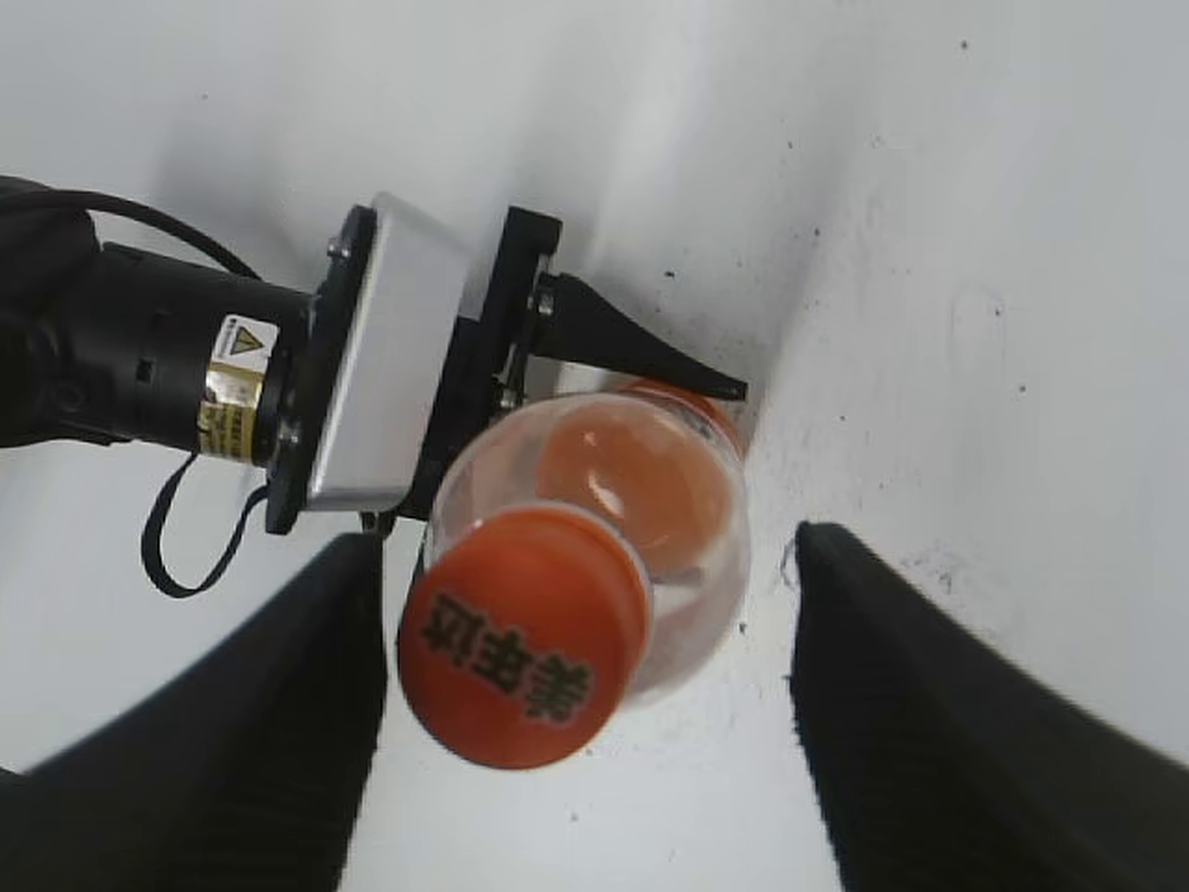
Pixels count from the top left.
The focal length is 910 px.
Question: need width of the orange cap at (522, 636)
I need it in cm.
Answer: Approximately 3.4 centimetres

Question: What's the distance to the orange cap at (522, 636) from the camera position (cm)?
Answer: Approximately 11.3 centimetres

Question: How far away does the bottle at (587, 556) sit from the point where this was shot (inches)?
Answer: Approximately 4.7 inches

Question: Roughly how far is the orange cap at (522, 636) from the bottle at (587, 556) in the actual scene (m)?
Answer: Approximately 0.013 metres

